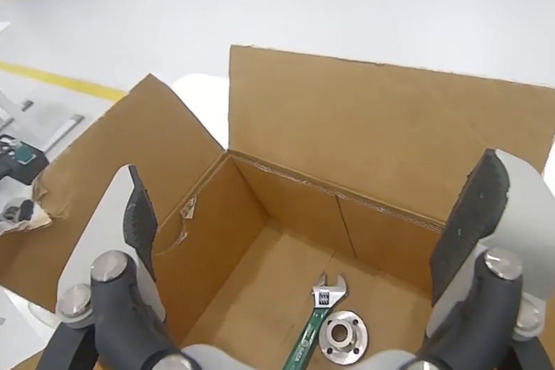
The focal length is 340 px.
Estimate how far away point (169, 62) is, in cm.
209.6
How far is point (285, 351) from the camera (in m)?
0.390
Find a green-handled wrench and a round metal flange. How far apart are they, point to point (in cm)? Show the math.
Green-handled wrench: pixel (310, 330), depth: about 39.1 cm
Round metal flange: pixel (346, 331), depth: about 38.3 cm
Difference in the image plane: about 4.1 cm
Depth difference = 39.1 - 38.3 = 0.8 cm
Distance = sqrt(difference in the image plane^2 + depth difference^2) = sqrt(4.1^2 + 0.8^2) = 4.2 cm
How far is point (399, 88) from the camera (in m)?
0.264
